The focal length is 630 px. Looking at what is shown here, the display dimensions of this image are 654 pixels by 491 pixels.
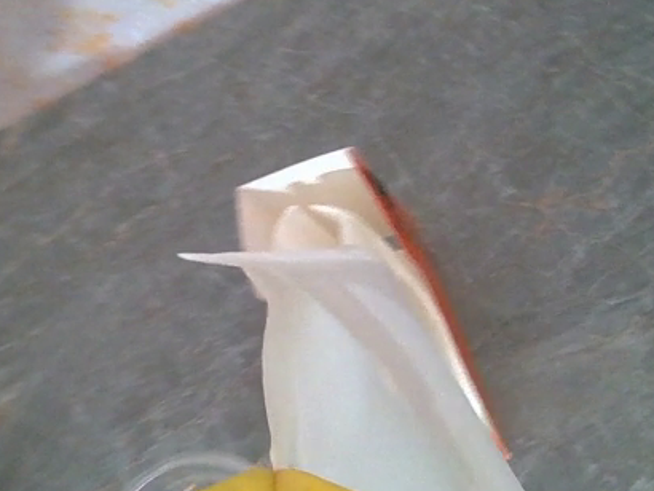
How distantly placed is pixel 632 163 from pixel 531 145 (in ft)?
0.180

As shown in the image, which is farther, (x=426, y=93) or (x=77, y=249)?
(x=77, y=249)

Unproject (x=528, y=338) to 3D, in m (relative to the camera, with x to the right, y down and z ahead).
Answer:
(0.108, 0.050, 0.342)

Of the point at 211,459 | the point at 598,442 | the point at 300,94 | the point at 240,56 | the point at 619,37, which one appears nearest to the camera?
the point at 598,442

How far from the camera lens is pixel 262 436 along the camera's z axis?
1.178ft

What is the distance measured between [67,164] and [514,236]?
34.0 centimetres

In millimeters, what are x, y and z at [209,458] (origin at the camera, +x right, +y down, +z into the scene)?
(-70, 127, 362)

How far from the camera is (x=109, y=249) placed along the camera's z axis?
44.1cm

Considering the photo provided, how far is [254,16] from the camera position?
488mm

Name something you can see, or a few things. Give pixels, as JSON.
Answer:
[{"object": "filter", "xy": [329, 369]}]

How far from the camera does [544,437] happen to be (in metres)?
0.321

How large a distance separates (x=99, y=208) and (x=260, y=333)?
0.171 meters

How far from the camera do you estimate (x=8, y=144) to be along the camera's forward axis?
0.512m

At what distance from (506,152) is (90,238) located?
0.964ft

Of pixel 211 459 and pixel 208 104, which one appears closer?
pixel 211 459

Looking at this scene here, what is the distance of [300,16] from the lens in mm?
475

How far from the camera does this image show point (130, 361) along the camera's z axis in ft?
1.317

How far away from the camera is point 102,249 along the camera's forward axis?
0.442 m
